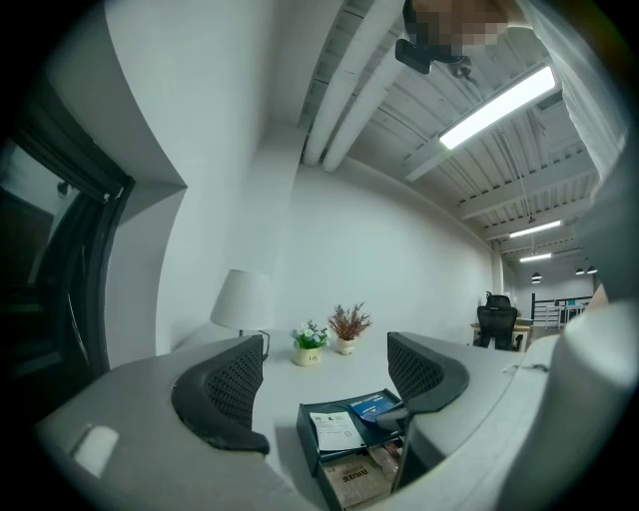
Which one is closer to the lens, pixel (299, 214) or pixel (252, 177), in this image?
Pixel (252, 177)
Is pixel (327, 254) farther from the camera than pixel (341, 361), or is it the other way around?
Pixel (327, 254)
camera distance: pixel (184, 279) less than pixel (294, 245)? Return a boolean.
True
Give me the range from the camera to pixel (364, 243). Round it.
Around 152 centimetres
